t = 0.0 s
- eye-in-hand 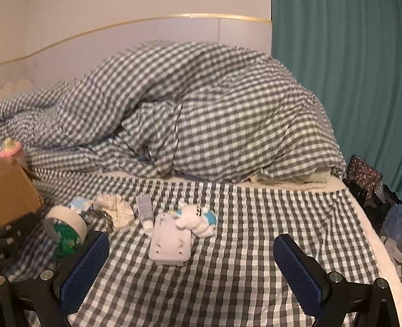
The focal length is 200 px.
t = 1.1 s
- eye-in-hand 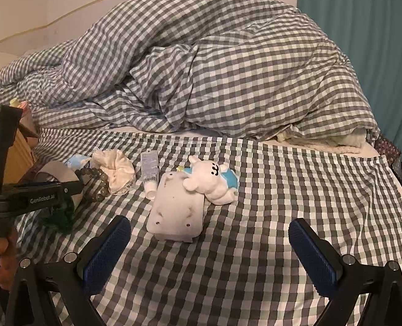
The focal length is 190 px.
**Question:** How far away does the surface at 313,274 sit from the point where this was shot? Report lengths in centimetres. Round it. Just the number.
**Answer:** 7

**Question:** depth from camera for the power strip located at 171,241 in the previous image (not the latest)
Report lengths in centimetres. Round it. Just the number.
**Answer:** 29

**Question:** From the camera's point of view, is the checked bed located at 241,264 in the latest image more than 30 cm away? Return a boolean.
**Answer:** False

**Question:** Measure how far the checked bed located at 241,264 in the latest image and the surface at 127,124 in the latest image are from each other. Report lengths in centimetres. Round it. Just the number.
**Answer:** 40

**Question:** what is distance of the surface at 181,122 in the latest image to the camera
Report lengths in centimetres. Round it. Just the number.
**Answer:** 37

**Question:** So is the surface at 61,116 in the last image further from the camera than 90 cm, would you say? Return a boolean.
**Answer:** False

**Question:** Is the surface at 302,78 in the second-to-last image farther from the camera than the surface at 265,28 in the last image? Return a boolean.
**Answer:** True

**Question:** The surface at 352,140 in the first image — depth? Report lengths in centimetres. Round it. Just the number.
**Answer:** 132

